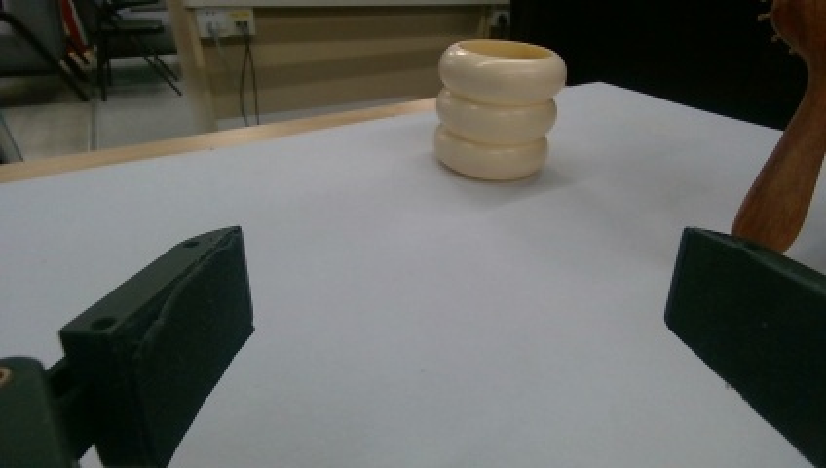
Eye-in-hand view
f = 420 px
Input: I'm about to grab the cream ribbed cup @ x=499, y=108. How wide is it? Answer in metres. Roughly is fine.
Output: 0.10 m
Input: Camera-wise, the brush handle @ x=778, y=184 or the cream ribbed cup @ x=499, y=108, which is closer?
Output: the brush handle
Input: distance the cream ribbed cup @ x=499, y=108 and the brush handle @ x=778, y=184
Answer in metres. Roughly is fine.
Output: 0.18 m
